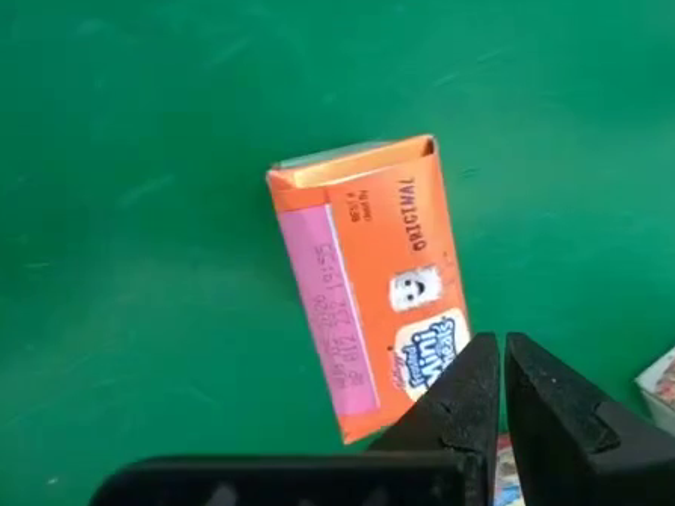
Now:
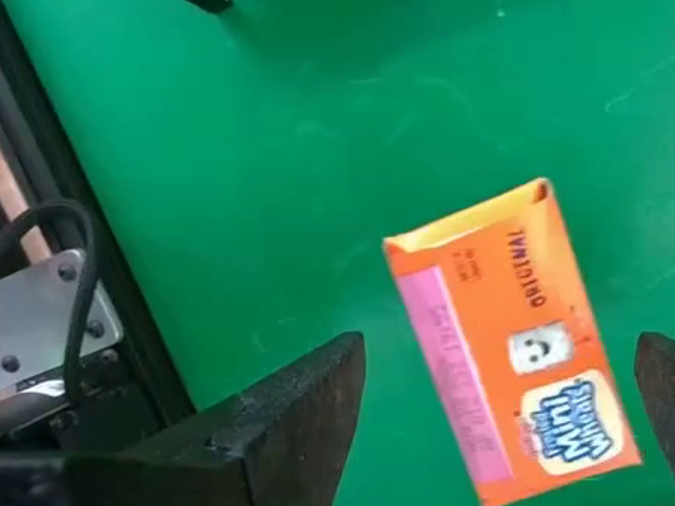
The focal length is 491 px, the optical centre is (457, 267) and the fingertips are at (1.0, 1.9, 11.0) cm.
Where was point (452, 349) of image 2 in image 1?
[334, 288]
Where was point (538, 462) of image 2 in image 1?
[405, 392]
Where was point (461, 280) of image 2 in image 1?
[352, 220]
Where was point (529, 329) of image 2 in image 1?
[409, 270]
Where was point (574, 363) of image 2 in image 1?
[442, 302]
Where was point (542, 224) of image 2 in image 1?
[429, 176]
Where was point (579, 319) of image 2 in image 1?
[449, 264]
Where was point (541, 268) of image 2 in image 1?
[424, 215]
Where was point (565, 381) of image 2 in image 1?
[434, 318]
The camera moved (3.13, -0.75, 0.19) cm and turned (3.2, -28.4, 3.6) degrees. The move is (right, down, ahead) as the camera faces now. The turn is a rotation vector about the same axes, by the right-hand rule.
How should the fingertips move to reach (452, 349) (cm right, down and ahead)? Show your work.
Same point in image 1: (334, 288)
Lens distortion: small
With the camera's turn undone = (334, 288) rotated by (-3.2, 28.4, -3.6) degrees = (585, 316)
Disparity in x = 585 - 452 = 133 px
Pixels from centre = 585 - 457 = 128 px
Depth = (focal length * move right - pixels from centre * move ahead) / disparity = (491 * 3.13 - 128 * 0.19) / 133 = (1536.83 - 24.32) / 133 = 1512.51 / 133 = 11.4 cm
Right of the camera = (x - centre x) * depth / focal length = (452 - 457) * 11.4 / 491 = -0.1 cm
Down from the camera = (y - centre y) * depth / focal length = (349 - 267) * 11.4 / 491 = 1.9 cm
Offset = (right, down, depth) - fingertips = (-0.1, 1.9, 11.4) - (1.0, 1.9, 11.0) = (-1.1, 0.0, 0.4) cm
Between the fingers? yes
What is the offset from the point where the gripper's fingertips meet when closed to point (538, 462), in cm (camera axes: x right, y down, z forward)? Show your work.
Same point in image 1: (405, 392)
Lens distortion: small
With the camera's turn undone = (405, 392) rotated by (-3.2, 28.4, -3.6) degrees = (670, 429)
Disparity in x = 670 - 538 = 132 px
Pixels from centre = 670 - 457 = 213 px
Depth = (focal length * move right - pixels from centre * move ahead) / disparity = (491 * 3.13 - 213 * 0.19) / 132 = (1536.83 - 40.47) / 132 = 1496.36 / 132 = 11.3 cm
Right of the camera = (x - centre x) * depth / focal length = (538 - 457) * 11.3 / 491 = 1.9 cm
Down from the camera = (y - centre y) * depth / focal length = (462 - 267) * 11.3 / 491 = 4.5 cm
Offset = (right, down, depth) - fingertips = (1.9, 4.5, 11.3) - (1.0, 1.9, 11.0) = (0.9, 2.6, 0.3) cm
Between the fingers? no
